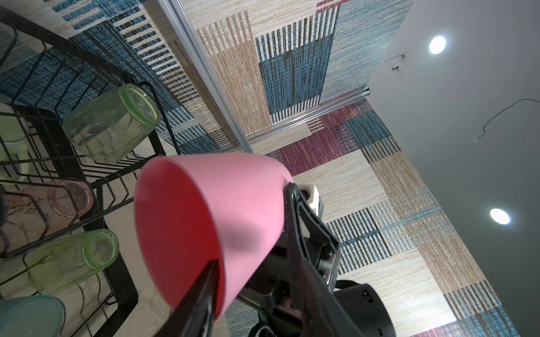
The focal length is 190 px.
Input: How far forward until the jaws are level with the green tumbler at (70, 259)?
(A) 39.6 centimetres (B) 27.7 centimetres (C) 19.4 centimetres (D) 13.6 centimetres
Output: D
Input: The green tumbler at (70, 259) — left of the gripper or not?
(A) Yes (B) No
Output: A
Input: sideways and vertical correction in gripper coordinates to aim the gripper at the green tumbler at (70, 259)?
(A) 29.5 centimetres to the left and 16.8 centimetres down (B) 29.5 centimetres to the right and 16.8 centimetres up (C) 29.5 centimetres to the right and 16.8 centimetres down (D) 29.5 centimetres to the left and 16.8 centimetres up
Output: A
